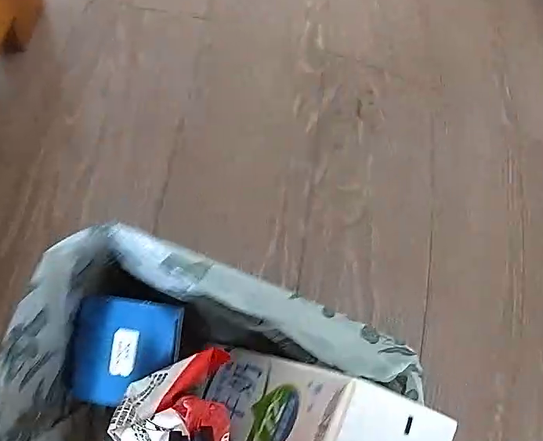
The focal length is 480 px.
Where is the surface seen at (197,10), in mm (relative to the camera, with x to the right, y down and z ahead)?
(-80, -263, 555)

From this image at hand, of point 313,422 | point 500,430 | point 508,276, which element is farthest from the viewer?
point 508,276

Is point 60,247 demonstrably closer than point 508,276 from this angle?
Yes

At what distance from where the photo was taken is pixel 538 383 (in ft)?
1.679

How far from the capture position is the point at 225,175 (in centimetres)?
48.7

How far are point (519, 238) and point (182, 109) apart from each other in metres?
0.434

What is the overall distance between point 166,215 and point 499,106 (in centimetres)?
49.8

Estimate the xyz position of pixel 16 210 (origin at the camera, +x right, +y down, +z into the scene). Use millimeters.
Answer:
(-244, -18, 423)

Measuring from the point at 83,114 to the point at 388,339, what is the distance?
0.378 meters

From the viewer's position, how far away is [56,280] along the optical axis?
21.5 centimetres

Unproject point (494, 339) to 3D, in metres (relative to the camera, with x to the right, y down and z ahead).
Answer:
(0.265, 0.123, 0.511)

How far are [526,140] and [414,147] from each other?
21.4cm

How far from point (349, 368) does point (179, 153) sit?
1.000 feet

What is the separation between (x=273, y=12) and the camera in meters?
0.582

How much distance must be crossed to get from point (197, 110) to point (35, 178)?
18.2cm

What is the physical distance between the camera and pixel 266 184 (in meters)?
0.495

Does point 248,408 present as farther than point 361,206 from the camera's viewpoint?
No

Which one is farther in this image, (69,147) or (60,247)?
(69,147)

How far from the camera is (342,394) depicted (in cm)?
18.7

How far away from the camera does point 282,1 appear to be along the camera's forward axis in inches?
23.36

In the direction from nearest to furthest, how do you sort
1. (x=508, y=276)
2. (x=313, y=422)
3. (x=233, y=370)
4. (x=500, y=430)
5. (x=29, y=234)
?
(x=313, y=422) → (x=233, y=370) → (x=29, y=234) → (x=500, y=430) → (x=508, y=276)

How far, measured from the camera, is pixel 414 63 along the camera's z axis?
0.614 meters

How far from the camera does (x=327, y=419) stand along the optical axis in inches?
7.34
